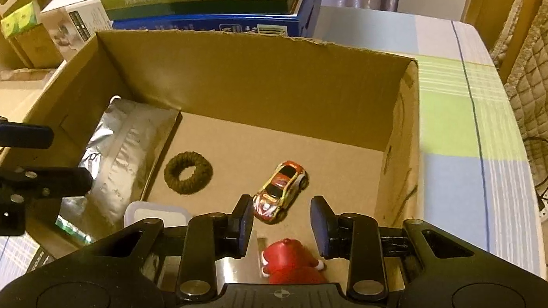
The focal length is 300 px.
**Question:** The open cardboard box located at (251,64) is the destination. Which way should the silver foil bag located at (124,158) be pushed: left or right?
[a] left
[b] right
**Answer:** b

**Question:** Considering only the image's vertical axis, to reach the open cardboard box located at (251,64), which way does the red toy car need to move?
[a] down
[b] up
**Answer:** b

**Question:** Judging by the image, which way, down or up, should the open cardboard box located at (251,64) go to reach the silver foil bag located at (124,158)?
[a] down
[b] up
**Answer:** a

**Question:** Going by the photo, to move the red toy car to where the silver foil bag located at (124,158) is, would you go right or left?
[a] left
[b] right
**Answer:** a

